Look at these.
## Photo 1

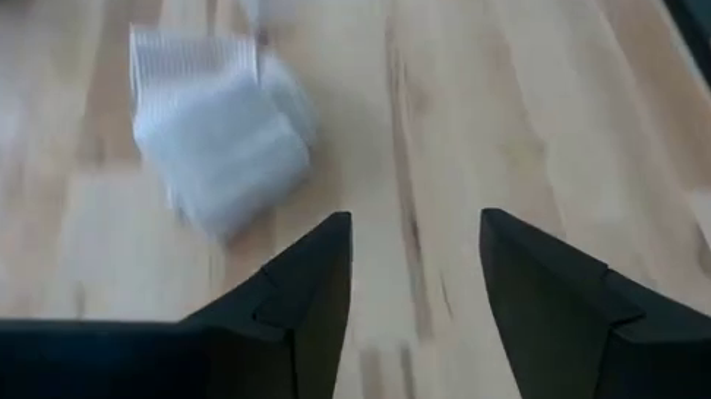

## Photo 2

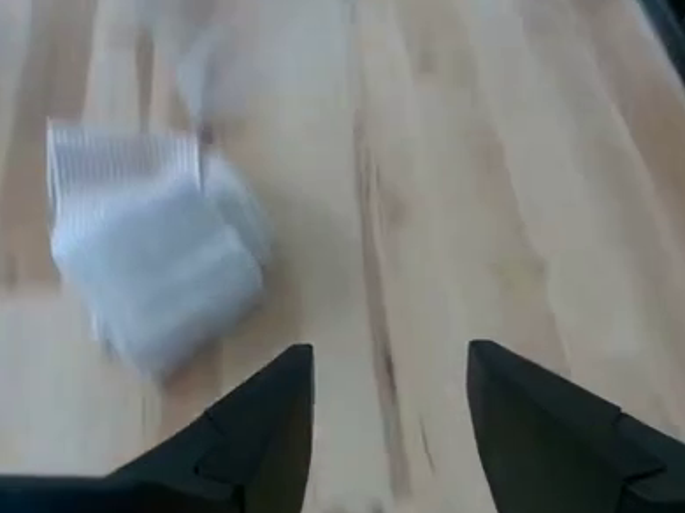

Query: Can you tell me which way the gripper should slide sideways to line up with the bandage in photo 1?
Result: Left.
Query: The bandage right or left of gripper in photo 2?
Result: Left.
